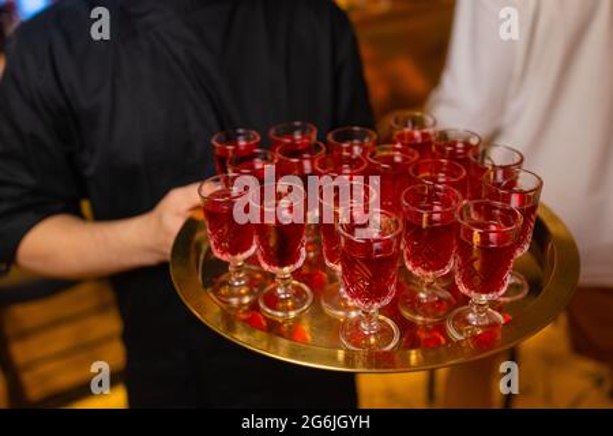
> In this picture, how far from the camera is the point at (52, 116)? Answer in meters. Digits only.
1.074
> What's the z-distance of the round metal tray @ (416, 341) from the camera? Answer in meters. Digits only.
0.921
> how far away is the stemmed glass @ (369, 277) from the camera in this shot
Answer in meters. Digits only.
0.907
